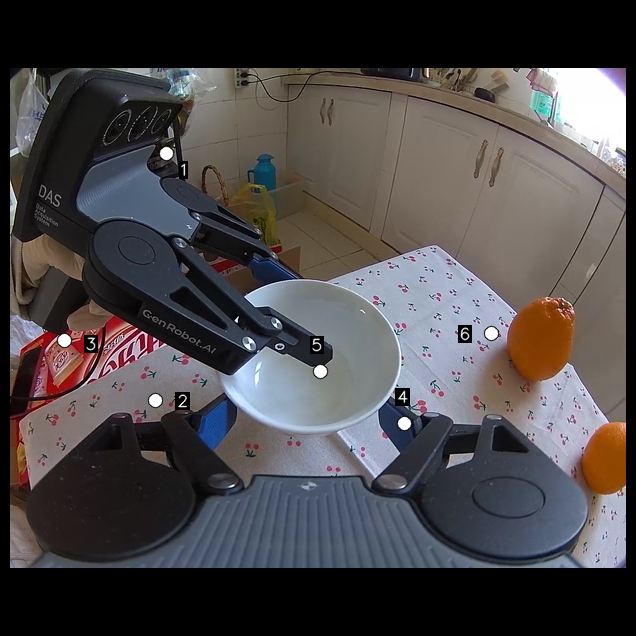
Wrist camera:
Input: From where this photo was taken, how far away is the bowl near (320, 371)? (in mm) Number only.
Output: 175
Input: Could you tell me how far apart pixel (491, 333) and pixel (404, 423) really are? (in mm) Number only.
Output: 251
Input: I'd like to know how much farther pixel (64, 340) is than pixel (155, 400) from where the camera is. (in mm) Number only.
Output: 201
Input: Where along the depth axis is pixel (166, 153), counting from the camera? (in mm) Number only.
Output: 1003
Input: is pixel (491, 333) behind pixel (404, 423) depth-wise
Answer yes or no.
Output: yes
